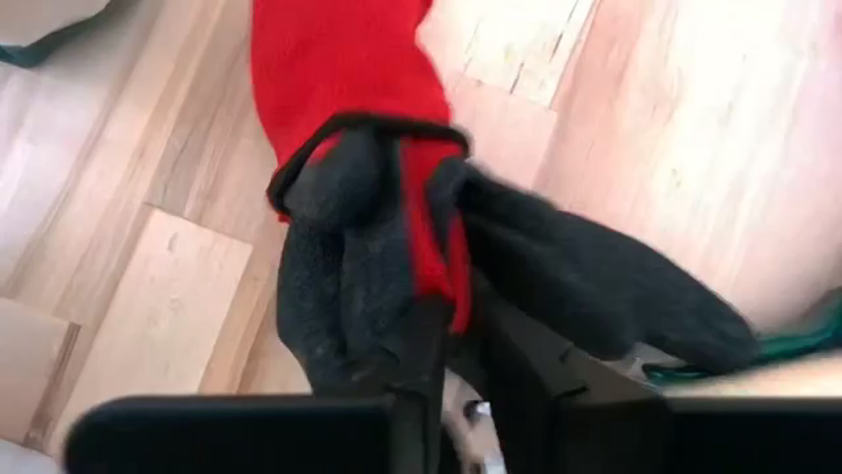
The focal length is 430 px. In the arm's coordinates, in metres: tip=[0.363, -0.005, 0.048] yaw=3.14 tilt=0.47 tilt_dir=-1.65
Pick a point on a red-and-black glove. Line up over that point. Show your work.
Red-and-black glove: pixel (383, 198)
Going straight down, the gripper lands at: (464, 315)
Gap right in the image ≈ -0.020 m
Gap up in the image ≈ 0.030 m
Image right, in the arm's axes = (cos(yaw), sin(yaw)) = (cos(3.14), sin(3.14)) = (-1.000, 0.002)
Image up, in the arm's axes = (-sin(yaw), cos(yaw)) = (-0.002, -1.000)
Move = gap right × image right + gap up × image up = -0.020 × (-1.000, 0.002) + 0.030 × (-0.002, -1.000) = (0.020, -0.030) m
New position = tip + move = (0.363, -0.005) + (0.020, -0.030) = (0.383, -0.035) m
Length of the move = √(0.020² + (-0.030)²) = 0.036 m
Already lined up (within 0.02 m)? 0.036 ≥ 0.02, so no
